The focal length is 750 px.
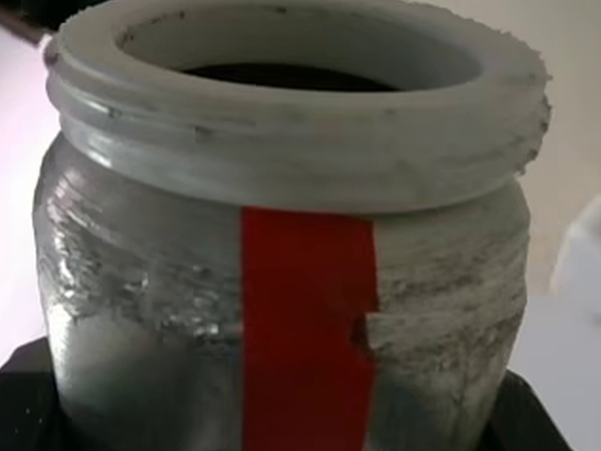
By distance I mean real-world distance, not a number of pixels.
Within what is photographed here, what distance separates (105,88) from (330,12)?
0.085ft

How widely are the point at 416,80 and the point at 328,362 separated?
3.0 cm

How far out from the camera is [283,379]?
2.27 inches

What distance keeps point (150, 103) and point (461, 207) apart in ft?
0.083

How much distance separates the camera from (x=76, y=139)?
61 millimetres

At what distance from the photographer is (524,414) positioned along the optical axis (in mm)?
75

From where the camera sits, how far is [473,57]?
72 mm

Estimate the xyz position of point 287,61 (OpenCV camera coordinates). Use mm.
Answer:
(-1, -16, 76)

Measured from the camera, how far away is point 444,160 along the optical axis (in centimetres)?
5.8

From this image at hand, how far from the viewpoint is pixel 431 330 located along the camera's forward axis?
6.0cm

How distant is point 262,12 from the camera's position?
0.073 m

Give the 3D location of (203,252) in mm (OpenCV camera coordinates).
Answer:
(-7, 2, 56)

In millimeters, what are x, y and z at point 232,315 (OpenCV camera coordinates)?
(-5, 7, 57)

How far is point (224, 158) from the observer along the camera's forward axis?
0.055 meters

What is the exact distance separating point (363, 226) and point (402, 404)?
1.5 centimetres

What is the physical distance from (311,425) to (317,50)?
0.036 meters

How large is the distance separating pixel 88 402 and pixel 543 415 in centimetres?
4.4

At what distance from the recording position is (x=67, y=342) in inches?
2.51
